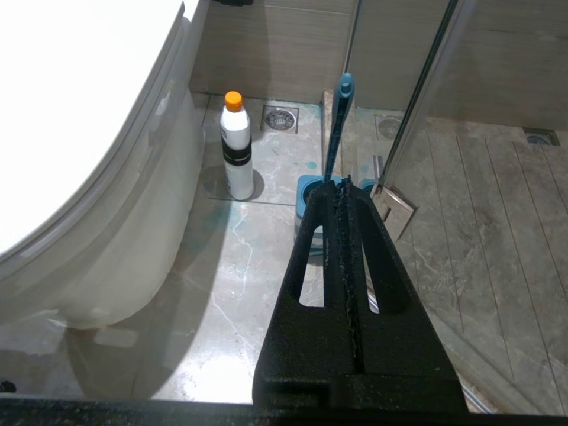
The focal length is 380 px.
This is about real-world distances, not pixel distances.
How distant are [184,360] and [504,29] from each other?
697 mm

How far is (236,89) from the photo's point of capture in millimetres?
1084

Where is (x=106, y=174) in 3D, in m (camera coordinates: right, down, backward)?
(-0.191, -0.041, -0.419)

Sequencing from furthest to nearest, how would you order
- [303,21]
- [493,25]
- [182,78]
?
[303,21], [182,78], [493,25]

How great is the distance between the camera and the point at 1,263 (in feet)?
1.18

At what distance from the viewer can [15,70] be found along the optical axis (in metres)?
0.42

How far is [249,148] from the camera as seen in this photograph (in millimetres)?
790

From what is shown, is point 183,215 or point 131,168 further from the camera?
point 183,215

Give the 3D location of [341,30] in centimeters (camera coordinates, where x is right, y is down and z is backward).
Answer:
(14.1, -44.5, -91.9)

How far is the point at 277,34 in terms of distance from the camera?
37.22 inches

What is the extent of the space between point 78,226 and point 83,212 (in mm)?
17

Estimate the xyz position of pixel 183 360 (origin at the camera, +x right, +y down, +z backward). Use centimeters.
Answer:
(-18.6, 27.5, -71.5)

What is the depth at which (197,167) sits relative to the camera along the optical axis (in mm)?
938

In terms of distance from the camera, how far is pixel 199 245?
843 mm

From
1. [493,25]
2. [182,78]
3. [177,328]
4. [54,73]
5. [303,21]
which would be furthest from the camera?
[303,21]

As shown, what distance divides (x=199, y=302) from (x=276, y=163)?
400 millimetres

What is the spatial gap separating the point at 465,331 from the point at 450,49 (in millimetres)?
512

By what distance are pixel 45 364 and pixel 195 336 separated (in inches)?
10.57

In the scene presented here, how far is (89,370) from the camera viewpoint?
70.2cm

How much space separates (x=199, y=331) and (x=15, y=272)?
42.6 cm

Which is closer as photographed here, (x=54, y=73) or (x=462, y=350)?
(x=54, y=73)

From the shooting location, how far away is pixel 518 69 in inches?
12.87

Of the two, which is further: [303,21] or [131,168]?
[303,21]
